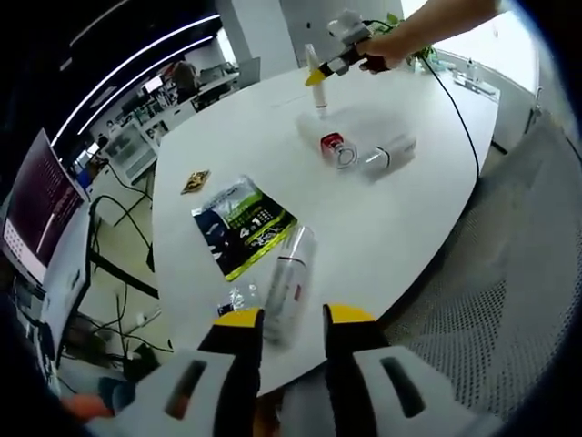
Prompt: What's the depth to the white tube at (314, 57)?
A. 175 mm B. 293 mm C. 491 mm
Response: B

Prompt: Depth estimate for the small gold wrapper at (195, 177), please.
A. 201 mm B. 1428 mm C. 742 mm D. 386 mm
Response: D

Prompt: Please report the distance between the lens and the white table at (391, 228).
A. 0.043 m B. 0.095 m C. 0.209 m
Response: C

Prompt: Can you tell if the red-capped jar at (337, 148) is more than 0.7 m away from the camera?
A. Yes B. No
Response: B

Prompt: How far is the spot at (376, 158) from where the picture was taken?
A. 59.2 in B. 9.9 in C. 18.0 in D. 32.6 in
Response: B

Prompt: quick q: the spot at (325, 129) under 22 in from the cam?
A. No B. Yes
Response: B

